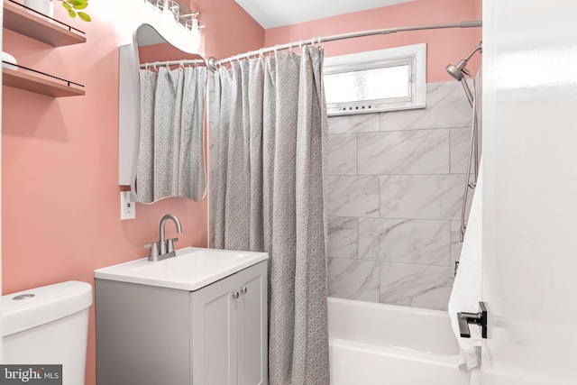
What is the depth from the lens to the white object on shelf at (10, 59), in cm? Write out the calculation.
Edge pixels: (1, 51), (16, 69)
Physical size across the view ≈ 7.5 cm
Size in the image = sqrt((16 - 1)^2 + (69 - 51)^2) = 23 px
Focal length ≈ 340 px
Distance from the camera = focal length * physical size / size in the image = 340 * 7.5 / 23 = 110.9 cm
